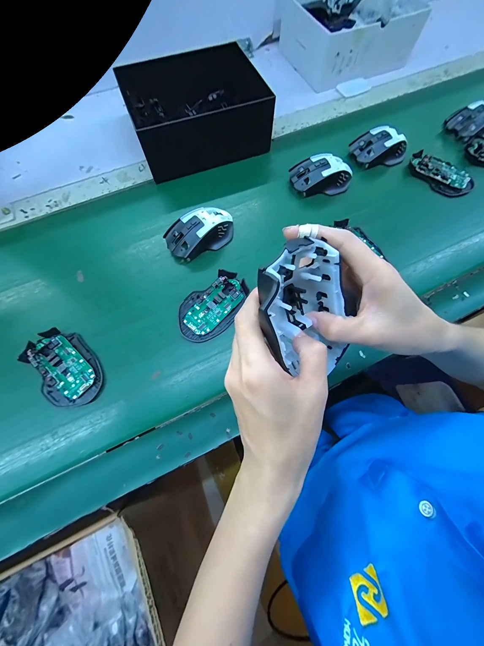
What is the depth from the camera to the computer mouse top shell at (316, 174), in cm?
41.8
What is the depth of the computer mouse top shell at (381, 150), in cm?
44.3
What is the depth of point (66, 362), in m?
0.303
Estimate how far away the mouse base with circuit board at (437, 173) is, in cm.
43.3
